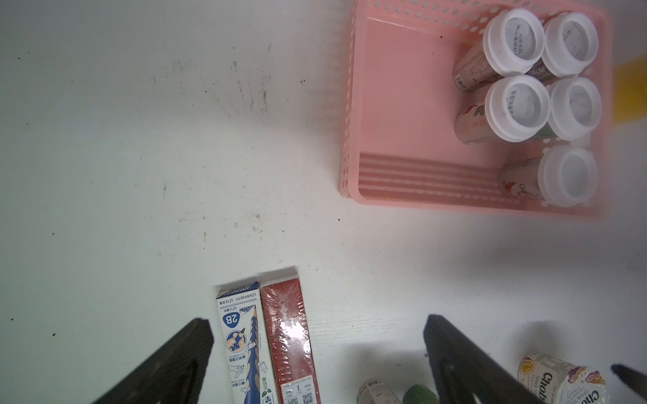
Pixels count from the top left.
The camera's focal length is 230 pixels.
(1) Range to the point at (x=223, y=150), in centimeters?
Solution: 27.4
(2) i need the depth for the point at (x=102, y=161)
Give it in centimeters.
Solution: 25.0
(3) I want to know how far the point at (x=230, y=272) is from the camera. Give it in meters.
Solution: 0.273
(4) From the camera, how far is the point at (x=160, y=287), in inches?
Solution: 10.2
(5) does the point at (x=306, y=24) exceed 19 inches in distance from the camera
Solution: nope
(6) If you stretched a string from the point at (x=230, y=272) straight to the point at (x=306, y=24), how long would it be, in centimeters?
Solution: 31.1
